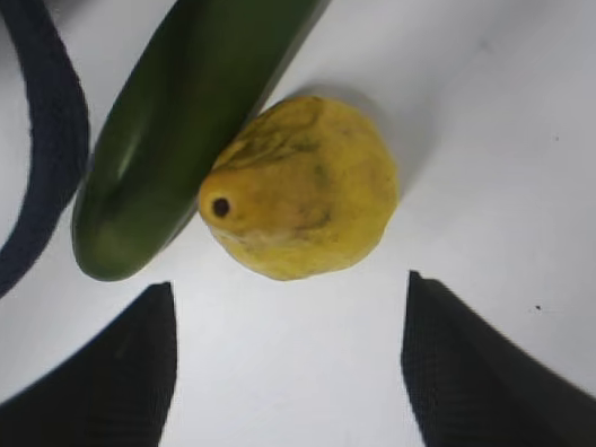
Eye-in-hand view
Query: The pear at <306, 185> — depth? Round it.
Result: 17 centimeters.
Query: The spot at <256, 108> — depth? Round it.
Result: 23 centimeters.
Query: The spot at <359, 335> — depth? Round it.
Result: 25 centimeters.
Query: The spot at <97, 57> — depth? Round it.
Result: 24 centimeters.
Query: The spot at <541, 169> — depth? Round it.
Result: 23 centimeters.
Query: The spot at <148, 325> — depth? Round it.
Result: 10 centimeters.
